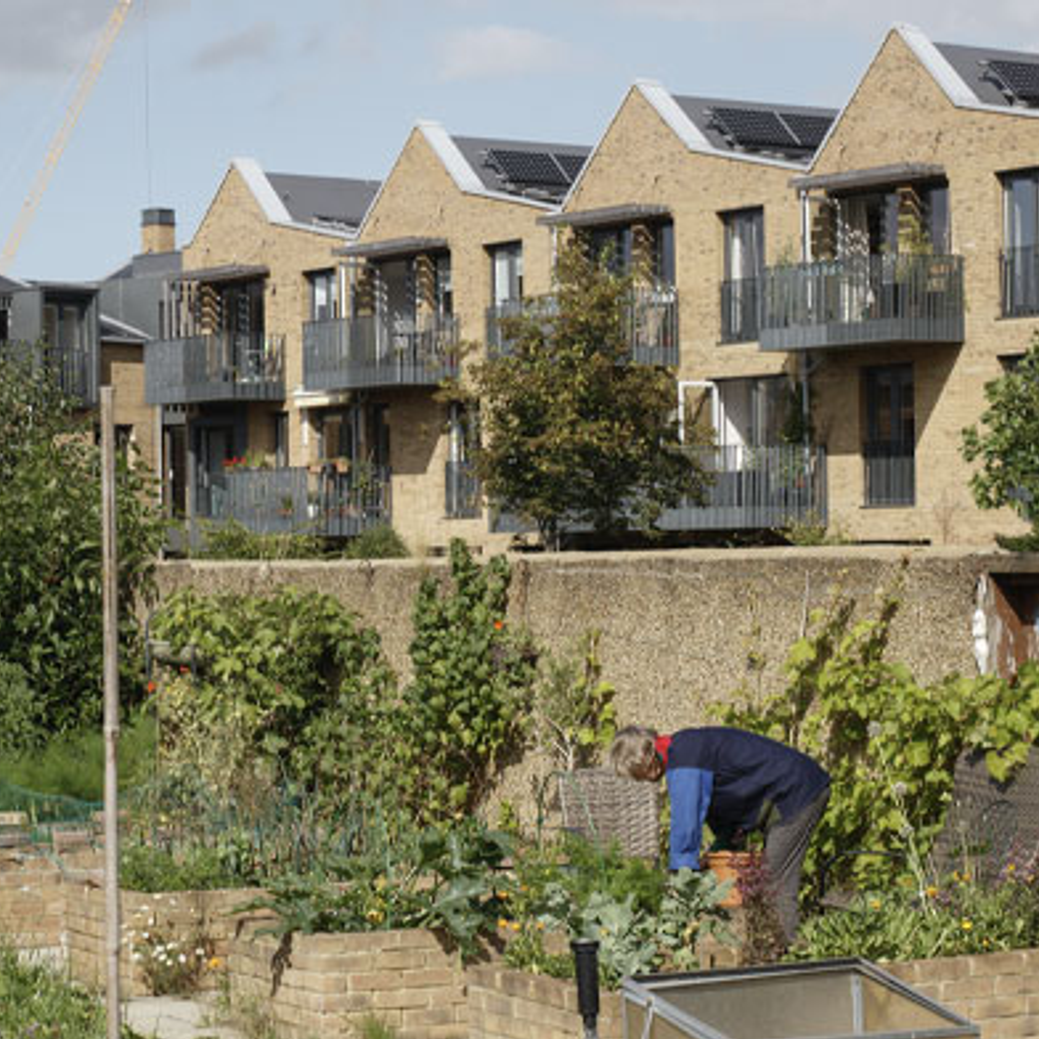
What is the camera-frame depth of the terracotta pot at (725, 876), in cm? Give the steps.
Opposite edges: (728, 851), (728, 909)
True size parallel to the image plane ≈ 28.0 cm
Apparent size = 909 - 851 = 58 px
Focal length ≈ 2240 px
Distance from the camera = focal length × true size / apparent size = 2240 × 28.0 / 58 = 1081.4 cm
